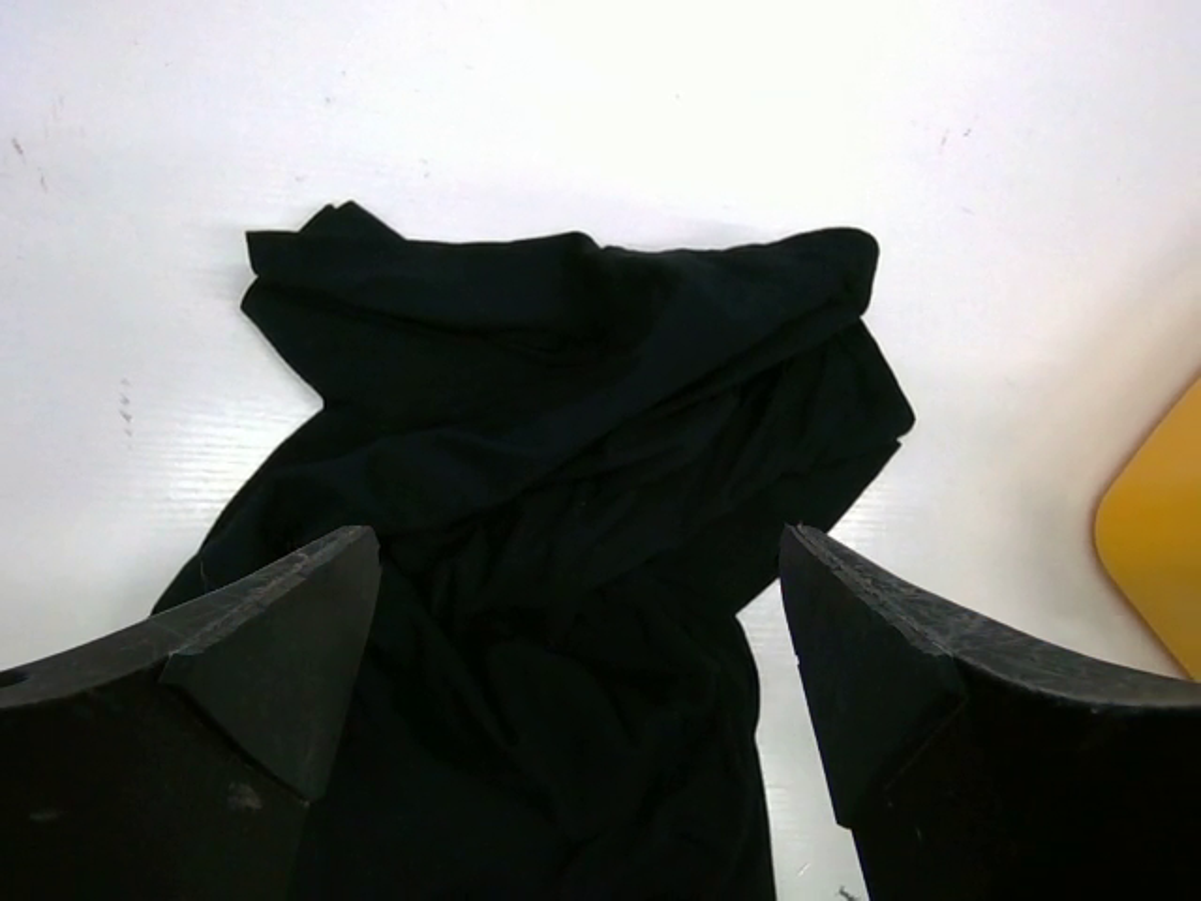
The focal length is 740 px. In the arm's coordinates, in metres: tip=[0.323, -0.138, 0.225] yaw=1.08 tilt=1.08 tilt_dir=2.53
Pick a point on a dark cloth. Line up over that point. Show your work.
Dark cloth: pixel (577, 432)
Going straight down, the gripper lands at: (506, 567)
Gap right in the picture ≈ 0.024 m
Gap up in the picture ≈ 0.053 m
Picture right, in the arm's axes = (cos(yaw), sin(yaw)) = (cos(1.08), sin(1.08)) = (0.471, 0.882)
Picture up, in the arm's axes = (-sin(yaw), cos(yaw)) = (-0.882, 0.471)
Move = gap right * picture right + gap up * picture up = 0.024 * (0.471, 0.882) + 0.053 * (-0.882, 0.471) = (-0.035, 0.046) m
Goal = tip + move = (0.323, -0.138) + (-0.035, 0.046) = (0.288, -0.092) m
Length of the move = sqrt((-0.035)^2 + 0.046^2) = 0.058 m
Lined up already (within 0.02 m)? 0.058 >= 0.02, so no
